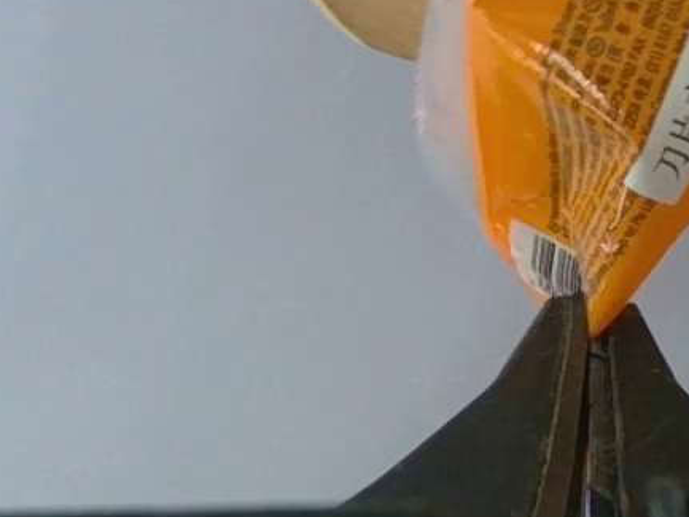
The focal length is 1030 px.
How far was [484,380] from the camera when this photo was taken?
784 mm

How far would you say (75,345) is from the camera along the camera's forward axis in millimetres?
718

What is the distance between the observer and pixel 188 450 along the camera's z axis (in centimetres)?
76.0

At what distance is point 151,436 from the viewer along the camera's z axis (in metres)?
0.75

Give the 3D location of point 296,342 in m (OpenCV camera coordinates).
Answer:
(-0.028, 0.058, 0.745)

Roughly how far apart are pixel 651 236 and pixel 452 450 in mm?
41

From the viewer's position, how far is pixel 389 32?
0.21 m

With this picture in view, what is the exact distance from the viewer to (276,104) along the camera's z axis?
0.68 m

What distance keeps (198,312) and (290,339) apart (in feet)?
0.21

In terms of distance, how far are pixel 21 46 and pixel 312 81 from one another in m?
0.17

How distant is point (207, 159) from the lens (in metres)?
0.69

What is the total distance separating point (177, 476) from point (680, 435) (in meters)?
0.70

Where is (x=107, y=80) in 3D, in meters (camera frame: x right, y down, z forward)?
(-0.137, -0.108, 0.660)

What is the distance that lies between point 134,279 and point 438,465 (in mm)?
638

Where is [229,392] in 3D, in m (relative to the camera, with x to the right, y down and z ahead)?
(-0.073, 0.091, 0.750)

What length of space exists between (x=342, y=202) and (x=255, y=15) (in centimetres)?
13.7

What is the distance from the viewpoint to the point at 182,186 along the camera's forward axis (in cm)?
69.2

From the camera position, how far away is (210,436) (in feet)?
2.49
